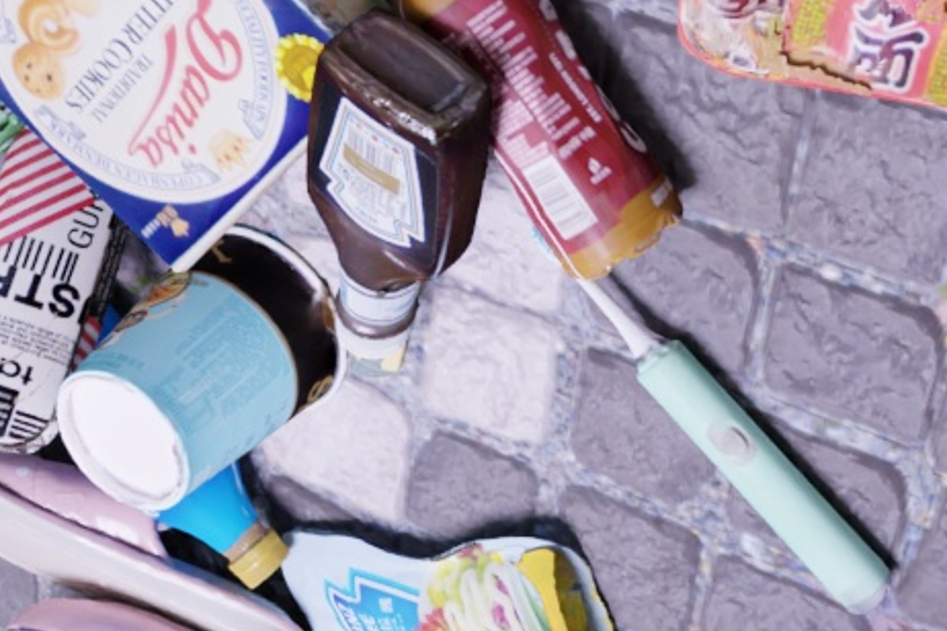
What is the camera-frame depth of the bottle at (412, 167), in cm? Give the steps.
Opposite edges: (407, 21), (381, 364)
True size across the view ≈ 14.9 cm
Size in pixels = √((407 − 381)² + (364 − 21)²) = 344 px
Focal length ≈ 1880 px
Depth = focal length × true size ÷ size in pixels = 1880 × 14.9 ÷ 344 = 81.4 cm
